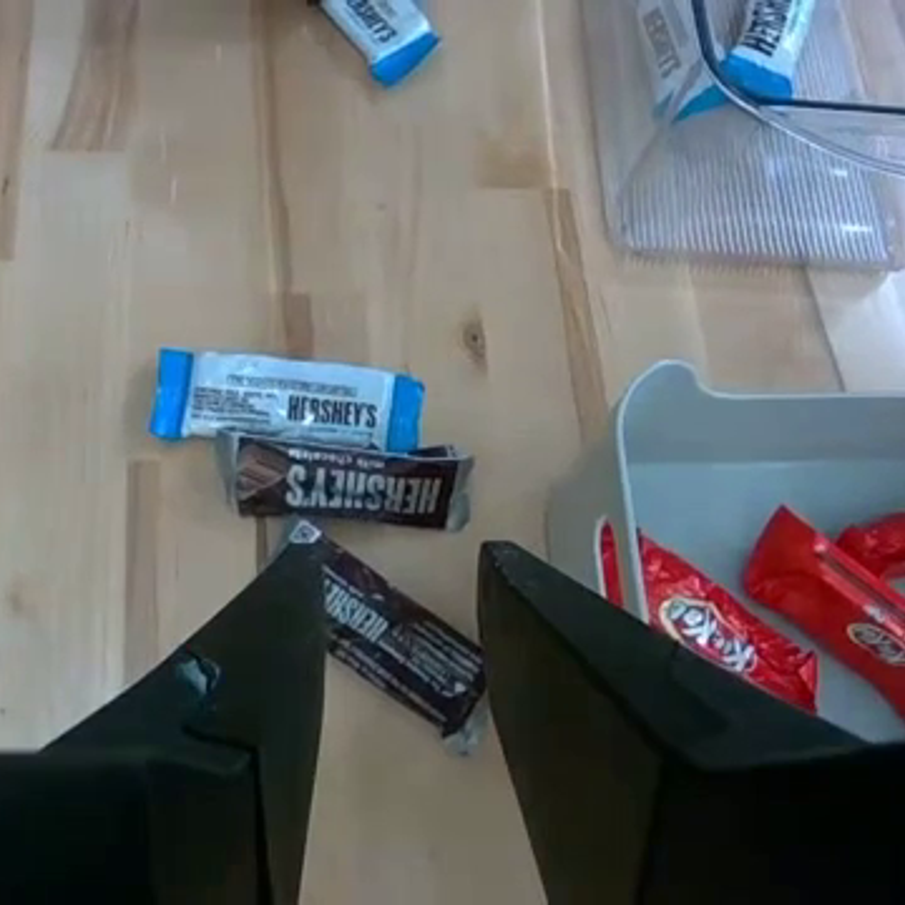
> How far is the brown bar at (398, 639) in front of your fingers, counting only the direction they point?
Ignoring sideways offset, the brown bar at (398, 639) is ahead of the fingertips along the approach axis by 128 millimeters.
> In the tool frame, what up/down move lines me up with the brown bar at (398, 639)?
The up/down move of the end effector in its own frame that lines it up with the brown bar at (398, 639) is 93 millimeters down.
